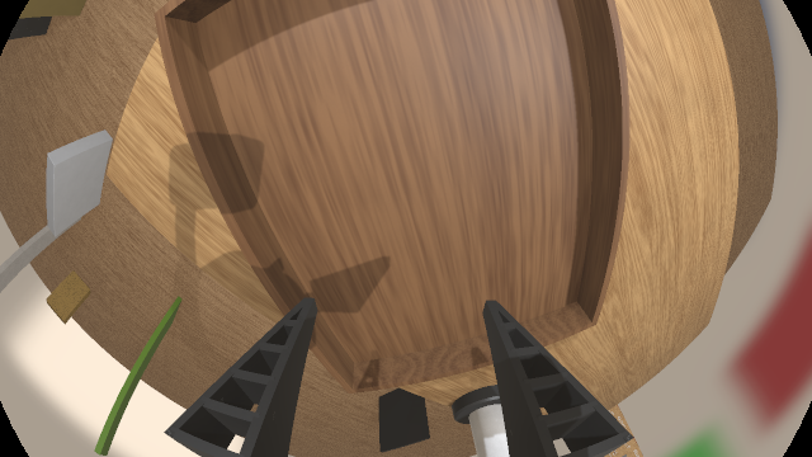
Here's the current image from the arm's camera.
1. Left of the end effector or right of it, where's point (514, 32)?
Easy: right.
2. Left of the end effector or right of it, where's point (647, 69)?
Easy: right.
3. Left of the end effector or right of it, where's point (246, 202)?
Easy: left.
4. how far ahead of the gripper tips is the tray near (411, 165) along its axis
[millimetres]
The tray near (411, 165) is 75 millimetres ahead.
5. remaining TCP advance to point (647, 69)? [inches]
Looks like 3.6 inches.
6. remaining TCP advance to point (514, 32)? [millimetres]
Point (514, 32): 79 millimetres.
